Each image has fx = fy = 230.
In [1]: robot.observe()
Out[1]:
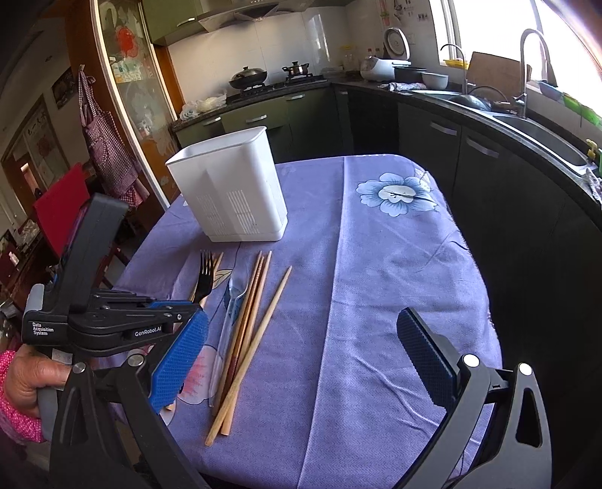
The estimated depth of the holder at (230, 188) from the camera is 28.4 cm.
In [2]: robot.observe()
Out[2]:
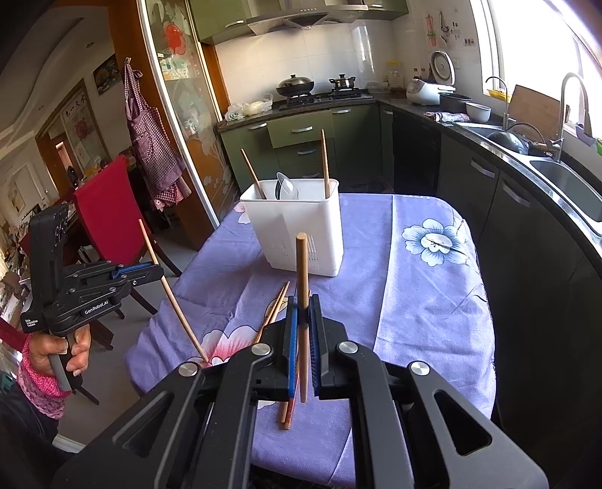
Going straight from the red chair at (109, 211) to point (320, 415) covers 131.1 cm.
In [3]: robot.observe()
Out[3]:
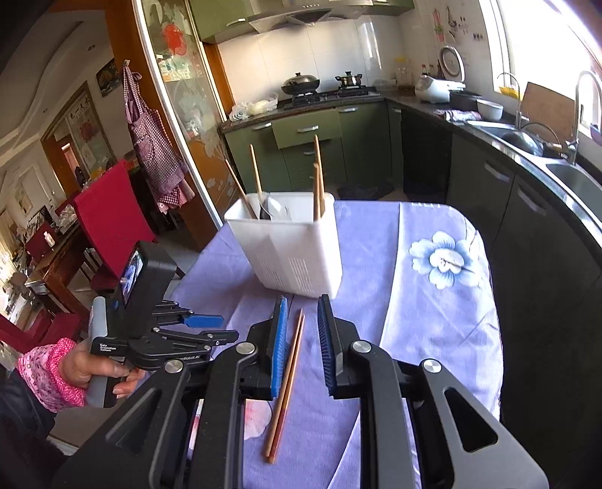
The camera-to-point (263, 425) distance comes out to 23.0 cm.
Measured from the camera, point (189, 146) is 118.8 cm away.
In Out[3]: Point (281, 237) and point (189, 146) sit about 125.9 cm from each other.
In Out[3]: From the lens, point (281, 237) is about 28.2 cm away.
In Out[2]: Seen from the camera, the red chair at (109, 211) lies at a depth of 92.2 cm.
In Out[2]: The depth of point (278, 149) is 172.5 cm.
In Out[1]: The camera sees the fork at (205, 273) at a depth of 32.5 cm.
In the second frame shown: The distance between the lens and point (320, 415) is 23.5 cm.
